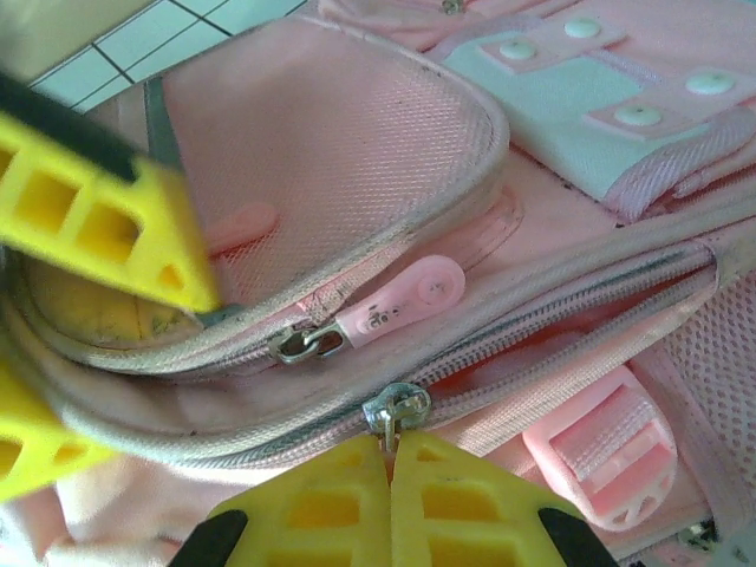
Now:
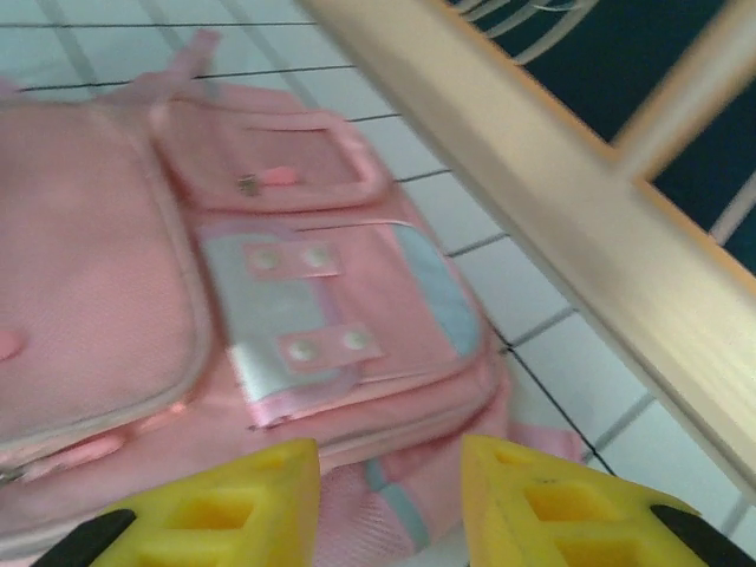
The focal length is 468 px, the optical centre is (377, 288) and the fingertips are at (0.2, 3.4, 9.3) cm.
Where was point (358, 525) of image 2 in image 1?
out of view
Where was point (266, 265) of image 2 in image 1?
[522, 54]
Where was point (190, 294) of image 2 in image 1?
[449, 78]
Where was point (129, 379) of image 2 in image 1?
[419, 175]
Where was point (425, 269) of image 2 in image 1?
out of view
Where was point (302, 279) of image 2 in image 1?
[581, 55]
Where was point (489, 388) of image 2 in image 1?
out of view
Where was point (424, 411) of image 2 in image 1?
out of view
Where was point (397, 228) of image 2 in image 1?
out of view
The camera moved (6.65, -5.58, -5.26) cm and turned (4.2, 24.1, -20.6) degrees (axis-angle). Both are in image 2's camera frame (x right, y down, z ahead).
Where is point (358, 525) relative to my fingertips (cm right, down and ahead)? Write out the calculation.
Match in image 1: out of view, so can't triangulate
Estimated depth ≈ 22.5 cm
Right of the camera = (x - centre x) × depth / focal length = (358 - 377) × 22.5 / 468 = -0.9 cm
Down from the camera = (y - centre y) × depth / focal length = (525 - 288) × 22.5 / 468 = 11.4 cm
From the fingertips = (right, down, depth) - fingertips = (-0.9, 11.4, 22.5) - (0.2, 3.4, 9.3) = (-1.1, 8.0, 13.2) cm
Would the fingertips close on that exact spot? no
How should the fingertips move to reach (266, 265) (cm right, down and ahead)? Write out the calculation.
Match in image 1: (522, 54)
Lens distortion: small
With the camera's turn undone = (522, 54) rotated by (-4.2, -24.1, 20.6) degrees = (383, 135)
Disparity in y = 135 - 265 = -130 px
Pixels from centre = 135 - 288 = -153 px
Depth = (focal length × move down - pixels from centre × move ahead) / disparity = (468 × (-5.58) - (-153) × (-5.26)) / (-130) = (-2611.44 - 804.78) / (-130) = -3416.22 / (-130) = 26.3 cm
Right of the camera = (x - centre x) × depth / focal length = (266 - 377) × 26.3 / 468 = -6.2 cm
Down from the camera = (y - centre y) × depth / focal length = (265 - 288) × 26.3 / 468 = -1.3 cm
From the fingertips = (right, down, depth) - fingertips = (-6.2, -1.3, 26.3) - (0.2, 3.4, 9.3) = (-6.4, -4.7, 17.0) cm
Would the fingertips close on that exact spot? no
